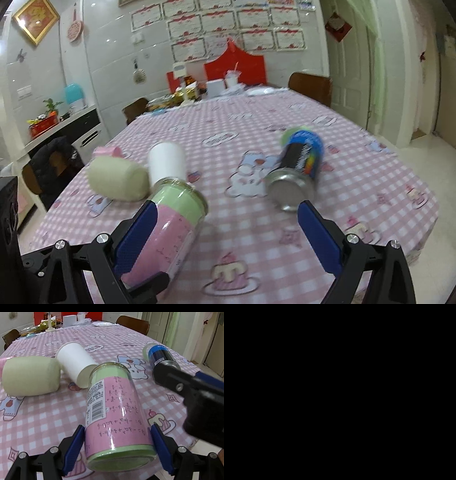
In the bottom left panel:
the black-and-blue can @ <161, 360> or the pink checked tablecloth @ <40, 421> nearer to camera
pink checked tablecloth
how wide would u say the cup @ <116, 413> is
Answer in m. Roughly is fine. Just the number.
0.06
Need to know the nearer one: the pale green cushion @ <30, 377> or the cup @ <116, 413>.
cup
